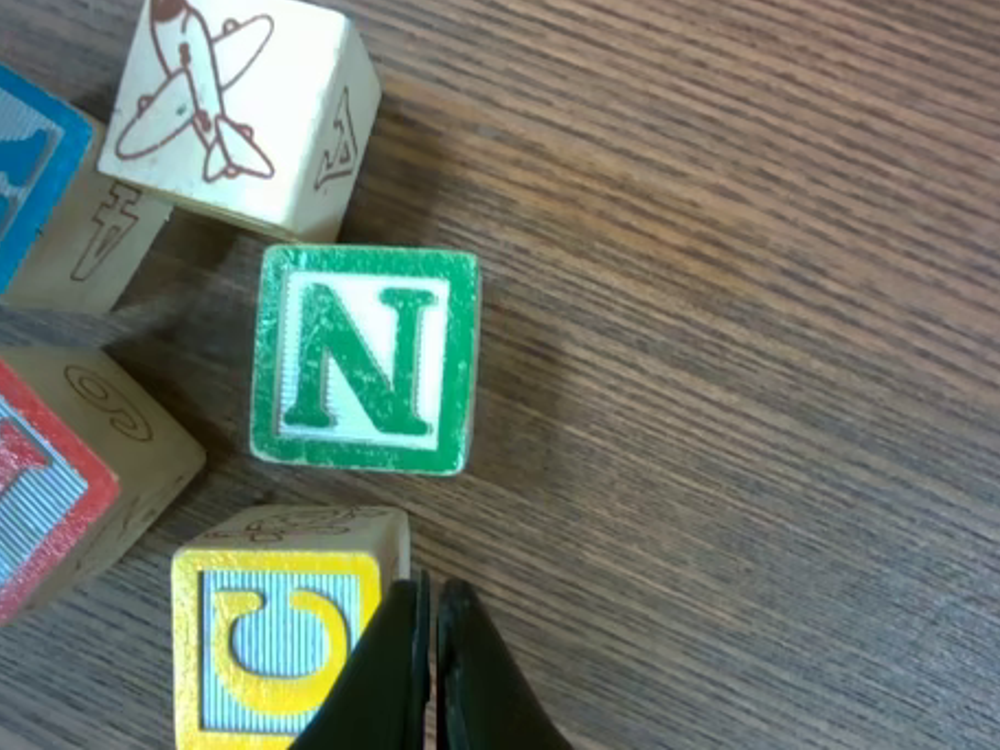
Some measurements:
Q: If someone said the green cube at pixel [367, 310] is to the right of the red-faced cube at pixel [40, 463] in this photo, would they be wrong?
A: no
Q: Scanning the image like a line of English text, which would you come to first, the red-faced cube at pixel [40, 463] or the green cube at pixel [367, 310]?
A: the red-faced cube
